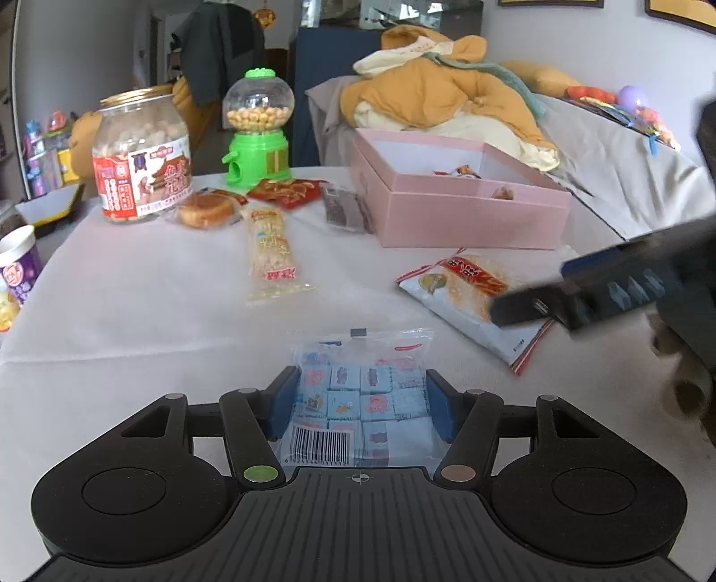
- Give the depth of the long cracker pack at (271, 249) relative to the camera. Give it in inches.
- The long cracker pack at (271, 249) sits about 9.0 inches away.
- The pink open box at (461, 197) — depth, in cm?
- Somewhere near 27.0 centimeters.
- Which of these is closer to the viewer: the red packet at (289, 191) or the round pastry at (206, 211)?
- The round pastry, by the look of it.
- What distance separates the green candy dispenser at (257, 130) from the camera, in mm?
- 349 millimeters, roughly.
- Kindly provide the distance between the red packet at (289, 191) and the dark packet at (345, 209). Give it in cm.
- Estimated: 6.8 centimeters.
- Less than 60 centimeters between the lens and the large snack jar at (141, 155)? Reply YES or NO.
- YES
